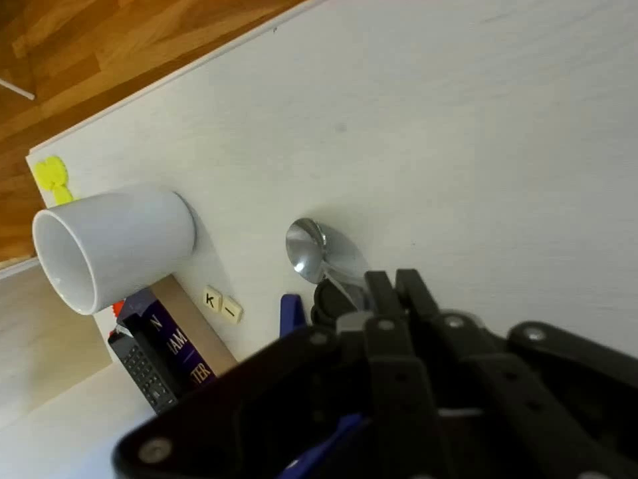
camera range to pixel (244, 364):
10.9 cm
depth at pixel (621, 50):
19.1 cm
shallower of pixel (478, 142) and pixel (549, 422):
Pixel (549, 422)
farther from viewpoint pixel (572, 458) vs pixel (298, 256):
Pixel (298, 256)
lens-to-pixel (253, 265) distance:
37.7 cm
